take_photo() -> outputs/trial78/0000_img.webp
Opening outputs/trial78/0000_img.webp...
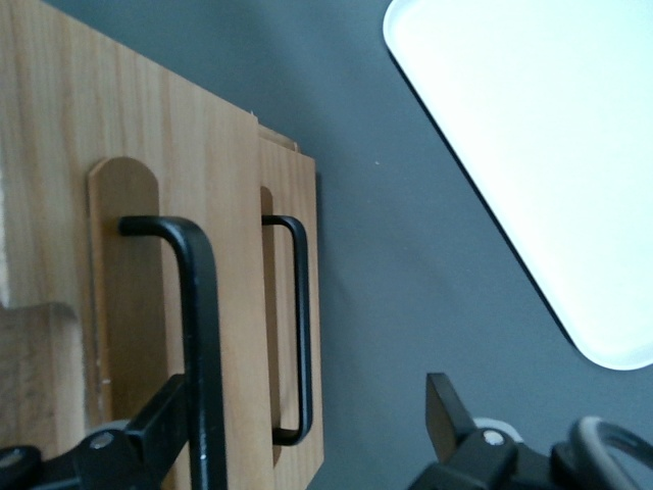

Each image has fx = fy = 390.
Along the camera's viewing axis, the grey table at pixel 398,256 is 38.2 cm out.
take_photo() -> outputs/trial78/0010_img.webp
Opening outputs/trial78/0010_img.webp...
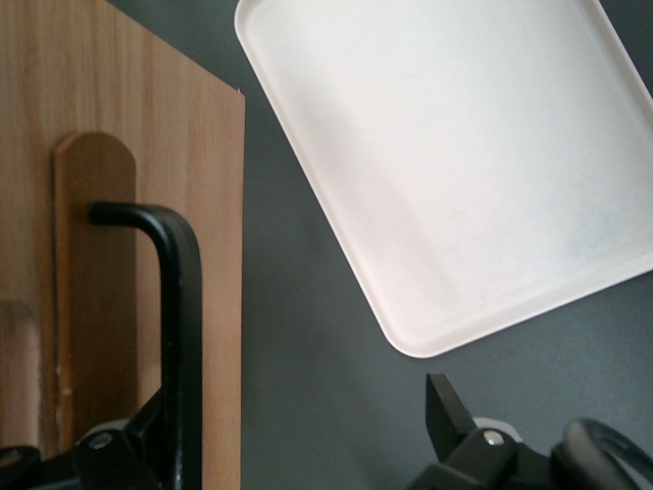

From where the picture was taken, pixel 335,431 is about 39.4 cm away.
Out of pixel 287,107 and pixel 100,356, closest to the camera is pixel 100,356.
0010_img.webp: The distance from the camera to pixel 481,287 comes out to 34.3 cm.
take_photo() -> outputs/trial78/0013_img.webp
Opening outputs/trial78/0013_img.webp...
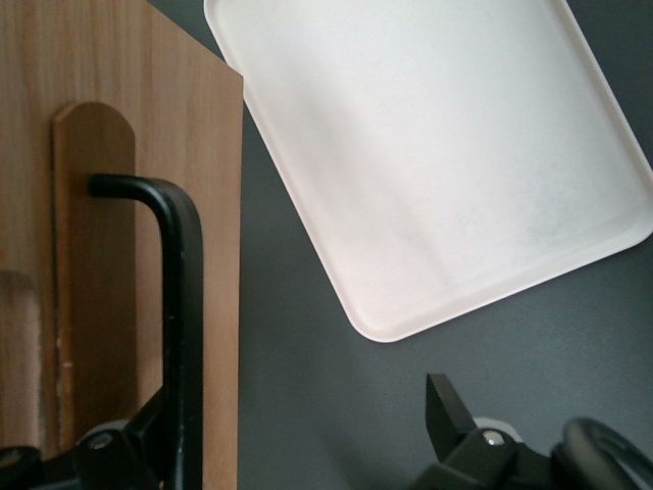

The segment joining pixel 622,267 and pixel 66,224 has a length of 37.0 cm.
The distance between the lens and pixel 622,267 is 31.3 cm.
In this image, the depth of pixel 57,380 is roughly 11.6 cm.
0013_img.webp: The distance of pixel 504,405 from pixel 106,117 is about 36.7 cm.
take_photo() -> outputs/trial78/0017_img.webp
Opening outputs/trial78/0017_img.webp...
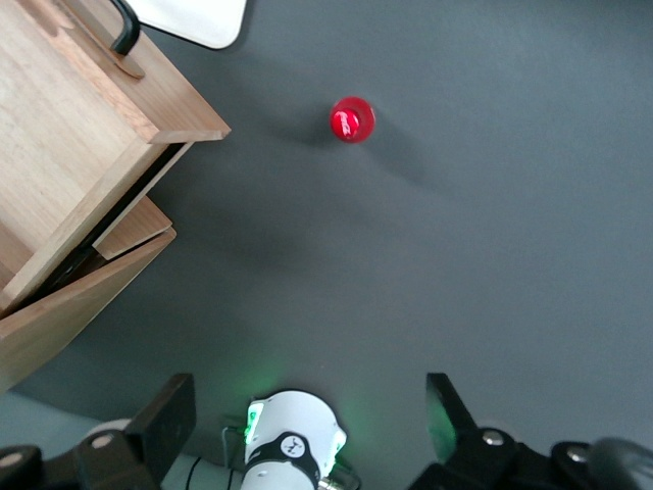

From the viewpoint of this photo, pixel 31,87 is 35.2 cm away.
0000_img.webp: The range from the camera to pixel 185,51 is 44.4 cm.
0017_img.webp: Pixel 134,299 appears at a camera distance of 70.3 cm.
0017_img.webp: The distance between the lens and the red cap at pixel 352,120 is 38.7 cm.
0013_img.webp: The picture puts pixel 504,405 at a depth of 34.8 cm.
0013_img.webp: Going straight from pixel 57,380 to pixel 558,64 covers 37.2 cm.
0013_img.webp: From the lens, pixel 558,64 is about 30.8 cm away.
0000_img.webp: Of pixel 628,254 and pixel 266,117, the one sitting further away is pixel 266,117.
